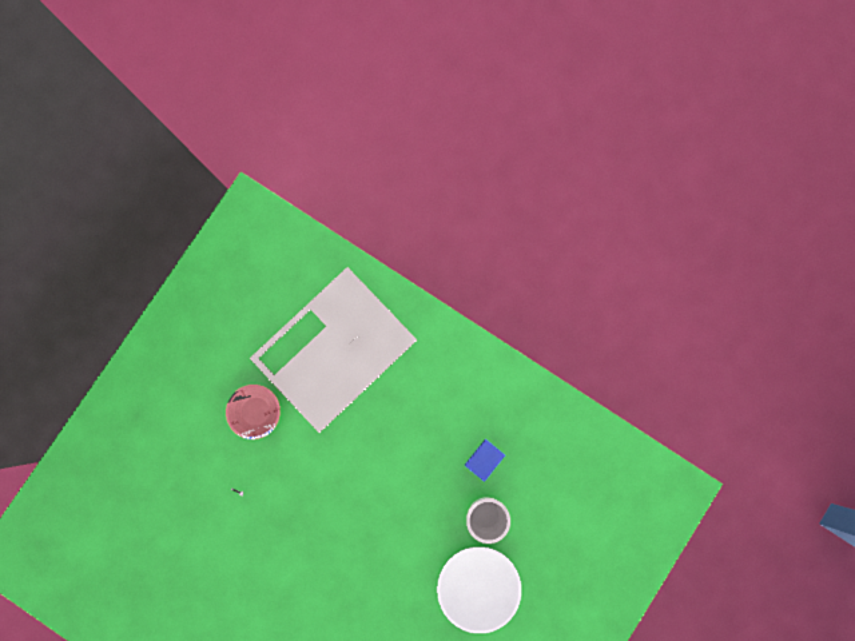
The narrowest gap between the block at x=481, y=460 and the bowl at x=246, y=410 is 0.299 meters.
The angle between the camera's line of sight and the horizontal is 85 degrees.
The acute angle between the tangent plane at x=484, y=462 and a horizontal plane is 0 degrees.
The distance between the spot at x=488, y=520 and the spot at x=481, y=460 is 0.097 meters.
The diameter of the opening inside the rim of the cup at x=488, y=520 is 0.056 meters.
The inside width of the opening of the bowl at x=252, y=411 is 0.078 meters.
